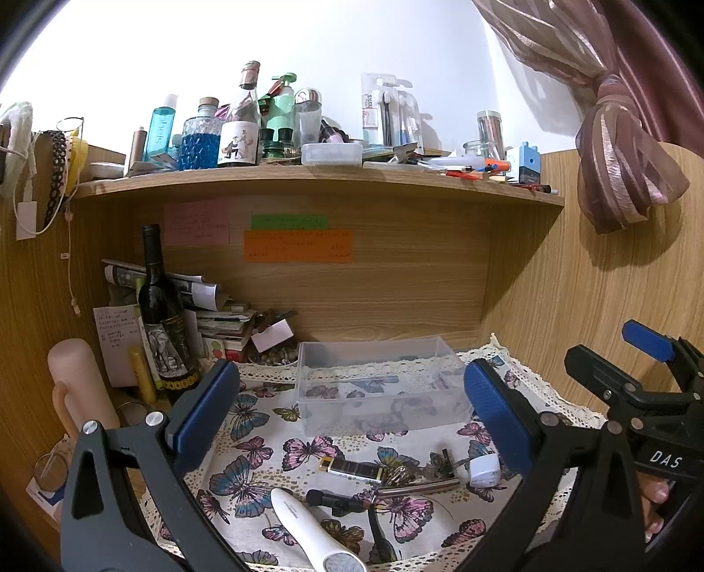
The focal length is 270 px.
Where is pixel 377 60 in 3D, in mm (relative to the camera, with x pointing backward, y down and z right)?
(-440, -488, 55)

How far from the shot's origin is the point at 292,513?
18.6 centimetres

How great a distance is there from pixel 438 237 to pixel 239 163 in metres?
0.408

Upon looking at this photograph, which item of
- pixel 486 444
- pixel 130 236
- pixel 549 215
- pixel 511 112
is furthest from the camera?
pixel 511 112

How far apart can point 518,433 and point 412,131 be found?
1.679 ft

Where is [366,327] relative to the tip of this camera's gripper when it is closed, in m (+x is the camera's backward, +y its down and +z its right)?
(-0.432, 0.056, 0.029)

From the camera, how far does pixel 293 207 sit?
0.479 metres

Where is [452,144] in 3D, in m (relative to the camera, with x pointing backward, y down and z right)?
(-0.513, -0.309, 0.223)

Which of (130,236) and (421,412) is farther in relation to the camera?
(130,236)

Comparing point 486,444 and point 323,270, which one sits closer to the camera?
point 486,444

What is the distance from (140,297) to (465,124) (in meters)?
0.711

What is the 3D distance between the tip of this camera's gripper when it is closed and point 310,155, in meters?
0.208

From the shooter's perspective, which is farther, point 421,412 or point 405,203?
point 405,203

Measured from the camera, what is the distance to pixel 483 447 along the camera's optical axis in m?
0.293

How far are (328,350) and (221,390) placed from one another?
1.256 feet

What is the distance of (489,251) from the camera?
1.842 ft

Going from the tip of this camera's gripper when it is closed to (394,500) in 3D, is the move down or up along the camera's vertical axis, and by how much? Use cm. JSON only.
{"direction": "down", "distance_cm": 20.4}

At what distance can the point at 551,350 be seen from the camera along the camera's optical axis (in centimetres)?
36.5

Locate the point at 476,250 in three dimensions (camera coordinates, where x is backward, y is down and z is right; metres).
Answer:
(-0.556, -0.076, 0.276)

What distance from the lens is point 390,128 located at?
43.0cm

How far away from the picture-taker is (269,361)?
441 mm

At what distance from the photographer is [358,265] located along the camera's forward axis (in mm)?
528

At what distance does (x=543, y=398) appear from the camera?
36.3 centimetres

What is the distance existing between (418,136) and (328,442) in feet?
1.764

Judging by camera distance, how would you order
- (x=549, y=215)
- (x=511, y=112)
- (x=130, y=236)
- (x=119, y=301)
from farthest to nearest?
(x=511, y=112) > (x=130, y=236) > (x=549, y=215) > (x=119, y=301)

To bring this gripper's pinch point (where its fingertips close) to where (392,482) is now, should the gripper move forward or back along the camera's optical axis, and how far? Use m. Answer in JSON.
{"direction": "forward", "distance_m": 0.112}

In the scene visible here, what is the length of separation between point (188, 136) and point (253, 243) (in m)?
0.250
